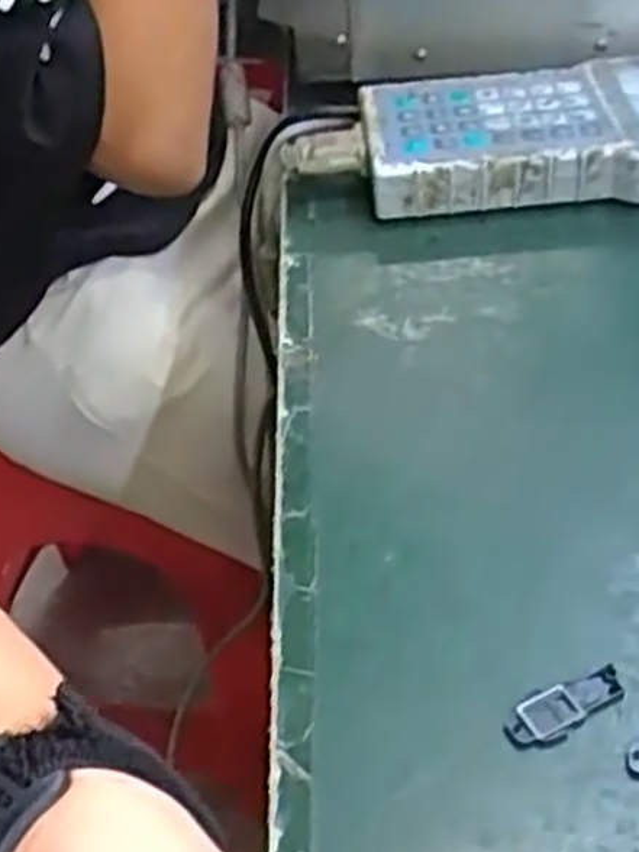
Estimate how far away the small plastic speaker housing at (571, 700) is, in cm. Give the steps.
Opposite edges: (504, 731), (623, 688)
True span ~ 3.9 cm
Apparent span = sqrt((623 - 504)**2 + (731 - 688)**2) = 127 px
Focal length ~ 1080 px
Distance = focal length * true span / apparent span = 1080 * 3.9 / 127 = 33.2 cm
